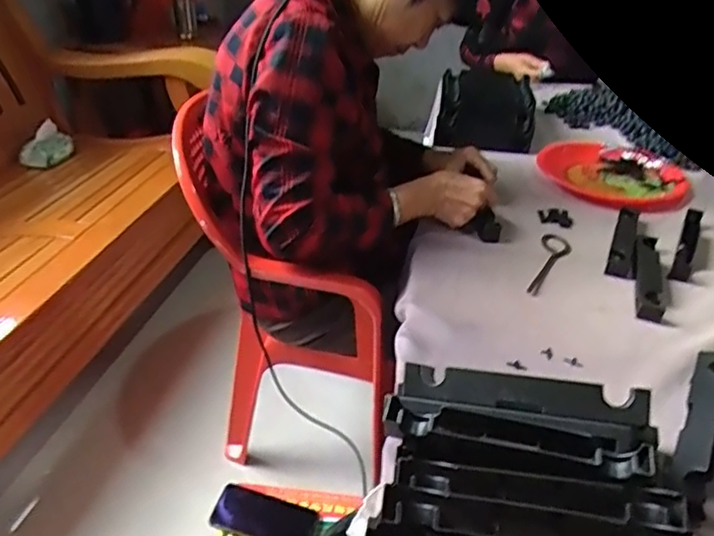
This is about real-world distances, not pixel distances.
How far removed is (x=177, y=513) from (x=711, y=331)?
3.313 ft

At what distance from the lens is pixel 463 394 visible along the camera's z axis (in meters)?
0.49

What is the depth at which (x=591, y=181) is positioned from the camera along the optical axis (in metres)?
1.10

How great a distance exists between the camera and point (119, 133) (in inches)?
95.12

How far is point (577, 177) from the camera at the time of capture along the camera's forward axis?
1.12 m

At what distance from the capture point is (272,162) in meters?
0.79

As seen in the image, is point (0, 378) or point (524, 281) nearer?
point (524, 281)

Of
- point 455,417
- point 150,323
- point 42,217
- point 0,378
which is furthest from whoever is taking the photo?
point 150,323

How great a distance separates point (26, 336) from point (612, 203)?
108.3 centimetres

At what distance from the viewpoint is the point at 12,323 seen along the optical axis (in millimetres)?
1101

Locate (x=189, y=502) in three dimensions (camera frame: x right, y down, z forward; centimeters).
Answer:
(-34.0, 47.5, 120.0)

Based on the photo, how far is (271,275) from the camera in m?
0.88

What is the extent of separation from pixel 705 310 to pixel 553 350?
24.6 centimetres

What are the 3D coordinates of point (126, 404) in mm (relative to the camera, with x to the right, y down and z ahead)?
(-535, 318, 1377)

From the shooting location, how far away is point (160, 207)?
1.53 m

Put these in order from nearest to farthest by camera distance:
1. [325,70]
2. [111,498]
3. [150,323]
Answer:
1. [325,70]
2. [111,498]
3. [150,323]

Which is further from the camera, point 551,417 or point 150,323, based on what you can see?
point 150,323

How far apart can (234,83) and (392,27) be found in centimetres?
25.4

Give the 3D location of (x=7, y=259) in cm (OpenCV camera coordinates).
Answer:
(-75.1, -1.9, 127.0)

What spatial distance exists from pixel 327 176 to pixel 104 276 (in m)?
0.77

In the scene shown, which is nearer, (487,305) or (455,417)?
(455,417)

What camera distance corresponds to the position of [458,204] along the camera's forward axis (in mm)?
890

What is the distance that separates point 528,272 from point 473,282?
83mm
